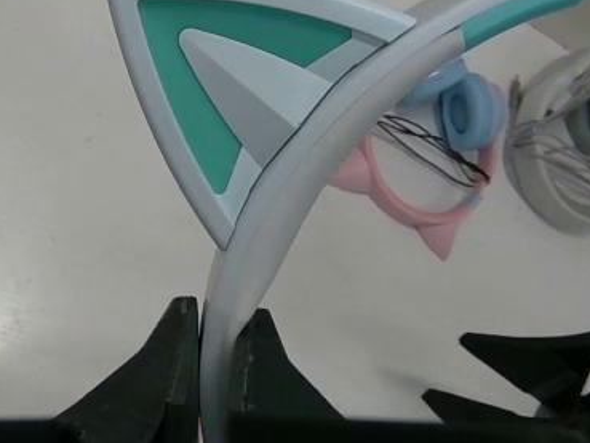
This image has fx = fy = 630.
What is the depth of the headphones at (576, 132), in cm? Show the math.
Actual span ≈ 22.1 cm
Edges: (567, 232), (585, 50)
Span in the image = sqrt((585 - 567)^2 + (232 - 50)^2) = 183 px
Depth = focal length * actual span / span in the image = 630 * 22.1 / 183 = 76.1 cm
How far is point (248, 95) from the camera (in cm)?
11.4
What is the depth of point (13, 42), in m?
0.55
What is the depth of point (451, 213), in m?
0.69
